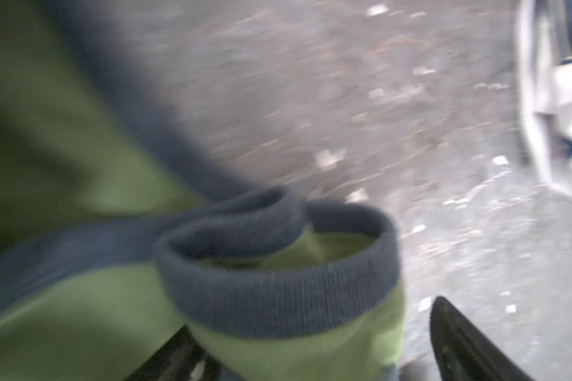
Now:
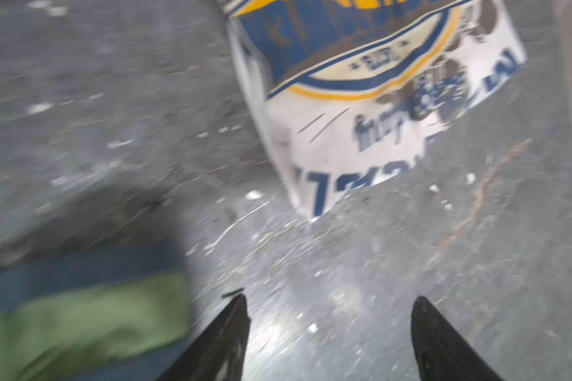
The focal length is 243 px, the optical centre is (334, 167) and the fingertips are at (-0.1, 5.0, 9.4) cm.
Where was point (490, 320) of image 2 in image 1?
out of view
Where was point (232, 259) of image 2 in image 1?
[474, 219]
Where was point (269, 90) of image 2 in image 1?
[565, 55]
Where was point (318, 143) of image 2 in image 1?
out of view
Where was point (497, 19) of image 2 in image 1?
out of view
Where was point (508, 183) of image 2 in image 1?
out of view
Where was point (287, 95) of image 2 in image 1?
out of view
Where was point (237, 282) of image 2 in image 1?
[473, 244]
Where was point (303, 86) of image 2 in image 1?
out of view
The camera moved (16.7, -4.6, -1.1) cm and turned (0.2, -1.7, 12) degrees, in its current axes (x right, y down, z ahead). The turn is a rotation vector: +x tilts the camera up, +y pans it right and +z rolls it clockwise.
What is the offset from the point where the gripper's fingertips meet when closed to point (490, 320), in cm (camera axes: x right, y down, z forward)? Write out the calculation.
Match in image 1: out of view, so can't triangulate
Depth by eye: about 24.8 cm
Right of the camera: about 16.1 cm
Down from the camera: about 14.7 cm
Offset = (right, down, depth) - fingertips = (16.1, 14.7, 24.8) - (-0.1, 5.0, 9.4) = (16.2, 9.7, 15.4) cm
If I closed now, would that point be between the fingertips? no
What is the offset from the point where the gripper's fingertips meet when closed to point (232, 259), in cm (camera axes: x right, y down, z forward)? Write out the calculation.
Match in image 1: (474, 219)
Lens distortion: small
With the camera's turn undone = (474, 219) rotated by (-0.2, 1.7, -12) degrees = (492, 189)
Shift in x = 492 - 232 = 260 px
Pixels from centre = 492 - 334 = 158 px
Depth = (focal length * move right - pixels from centre * move ahead) / shift = (243 * 16.7 - 158 * (-1.1)) / 260 = (4058.1 - (-173.8)) / 260 = 4231.9 / 260 = 16.3 cm
Right of the camera: about -6.8 cm
Down from the camera: about 5.8 cm
Offset = (right, down, depth) - fingertips = (-6.8, 5.8, 16.3) - (-0.1, 5.0, 9.4) = (-6.7, 0.8, 6.9) cm
If I closed now, would that point be between the fingertips? no
